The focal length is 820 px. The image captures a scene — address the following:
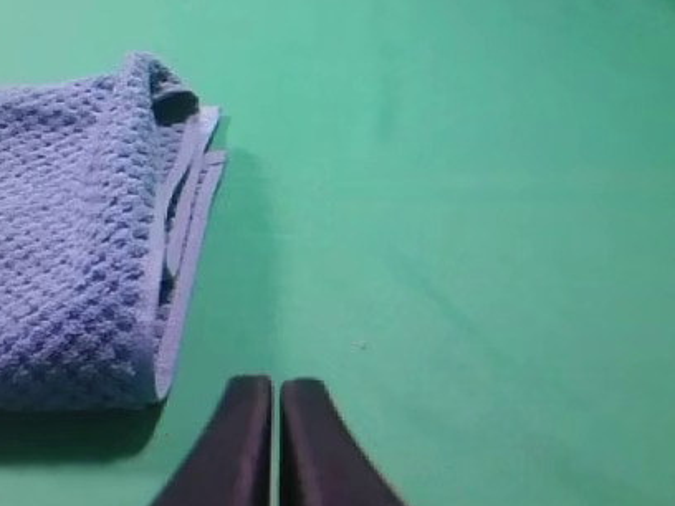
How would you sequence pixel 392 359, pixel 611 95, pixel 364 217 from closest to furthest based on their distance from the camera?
pixel 392 359 < pixel 364 217 < pixel 611 95

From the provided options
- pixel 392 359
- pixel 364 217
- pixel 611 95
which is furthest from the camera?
pixel 611 95

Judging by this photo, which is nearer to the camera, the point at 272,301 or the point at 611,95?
the point at 272,301

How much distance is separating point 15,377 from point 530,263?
0.675ft

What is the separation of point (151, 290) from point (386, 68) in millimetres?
250

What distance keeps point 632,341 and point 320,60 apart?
263 mm

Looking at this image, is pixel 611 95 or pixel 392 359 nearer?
pixel 392 359

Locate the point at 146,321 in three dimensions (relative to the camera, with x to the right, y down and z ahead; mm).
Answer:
(-66, 24, 280)

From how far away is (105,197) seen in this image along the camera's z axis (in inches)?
12.50

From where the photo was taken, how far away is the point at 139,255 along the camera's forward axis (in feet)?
0.970

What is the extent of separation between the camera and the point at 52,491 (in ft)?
0.884

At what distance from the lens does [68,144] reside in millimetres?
377

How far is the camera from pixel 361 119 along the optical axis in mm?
439

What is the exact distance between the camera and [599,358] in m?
0.308

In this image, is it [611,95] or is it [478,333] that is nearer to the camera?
[478,333]

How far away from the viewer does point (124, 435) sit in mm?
286

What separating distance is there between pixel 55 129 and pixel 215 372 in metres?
0.156

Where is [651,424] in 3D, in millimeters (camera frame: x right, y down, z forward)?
(103, 56, 285)

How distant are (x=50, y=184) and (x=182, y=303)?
87mm

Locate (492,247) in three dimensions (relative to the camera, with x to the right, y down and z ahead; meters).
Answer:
(0.066, -0.003, 0.357)

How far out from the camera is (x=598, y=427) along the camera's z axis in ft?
0.934

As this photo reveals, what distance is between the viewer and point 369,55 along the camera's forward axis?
0.498 meters

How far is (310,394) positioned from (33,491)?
194 millimetres
